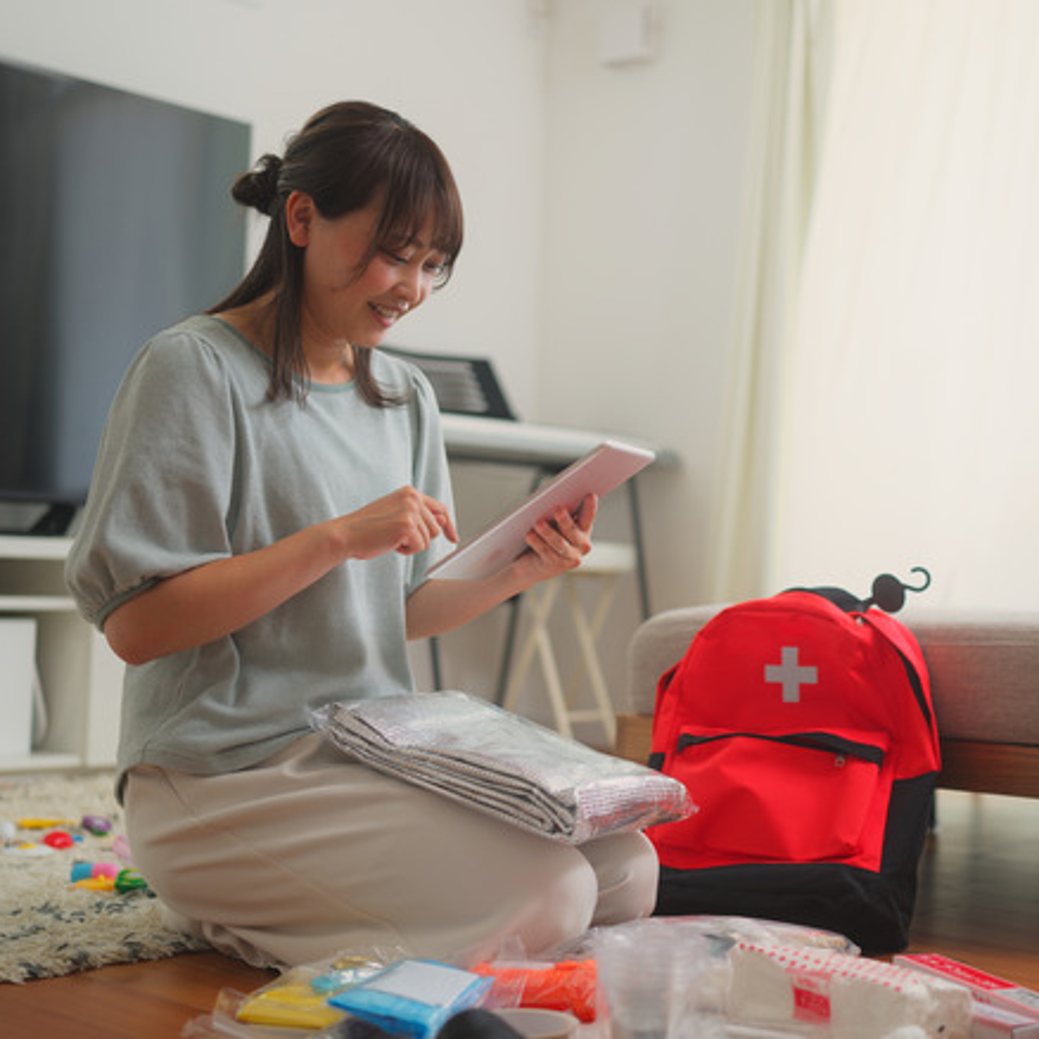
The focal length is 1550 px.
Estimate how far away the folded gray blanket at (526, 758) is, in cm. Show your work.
Edge pixels: (339, 702), (653, 826)
Actual size ≈ 32.9 cm
Size in the image = √((653 - 339)² + (826 - 702)²) = 338 px
Distance from the camera = focal length × actual size / size in the image = 1550 × 32.9 / 338 = 150.9 cm
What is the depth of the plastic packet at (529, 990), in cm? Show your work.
Edge pixels: (474, 972), (596, 972)
Actual size ≈ 10.7 cm
Size in the image = 596 - 474 = 122 px
Distance from the camera = focal length × actual size / size in the image = 1550 × 10.7 / 122 = 135.9 cm
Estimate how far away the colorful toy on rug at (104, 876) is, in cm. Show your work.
Edge pixels: (70, 873), (147, 883)
Actual size ≈ 10.0 cm
Size in the image = √((147 - 70)² + (883 - 873)²) = 78 px
Distance from the camera = focal length × actual size / size in the image = 1550 × 10.0 / 78 = 198.7 cm
